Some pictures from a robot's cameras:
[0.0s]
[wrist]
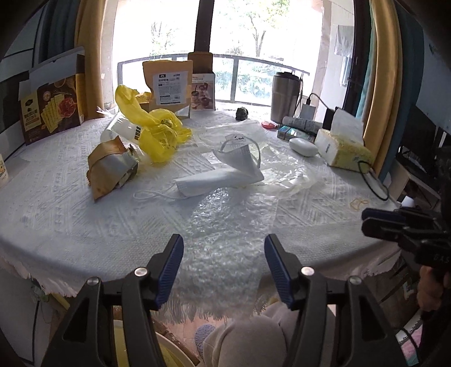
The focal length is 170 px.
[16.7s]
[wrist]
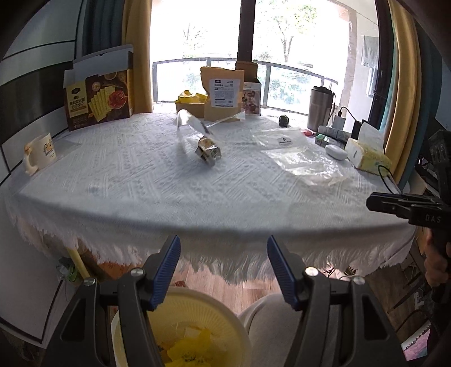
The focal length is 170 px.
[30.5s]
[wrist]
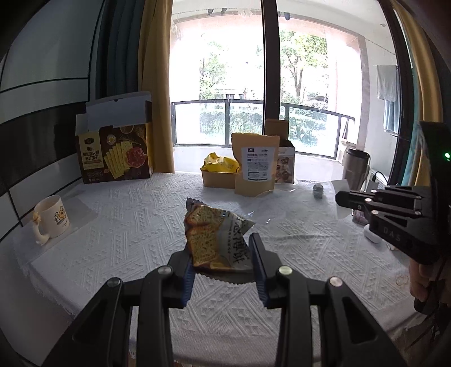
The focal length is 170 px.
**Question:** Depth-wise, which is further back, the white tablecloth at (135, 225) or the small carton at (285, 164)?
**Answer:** small carton

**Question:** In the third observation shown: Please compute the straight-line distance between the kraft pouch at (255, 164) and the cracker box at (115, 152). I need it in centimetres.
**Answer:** 51.0

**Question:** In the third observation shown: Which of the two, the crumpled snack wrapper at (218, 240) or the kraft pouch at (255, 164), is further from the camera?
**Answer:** kraft pouch

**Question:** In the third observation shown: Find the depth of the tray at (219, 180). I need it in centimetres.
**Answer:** 55.2

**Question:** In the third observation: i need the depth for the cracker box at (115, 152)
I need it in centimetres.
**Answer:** 55.7

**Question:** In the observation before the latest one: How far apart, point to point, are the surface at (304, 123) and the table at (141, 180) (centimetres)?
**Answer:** 63.2

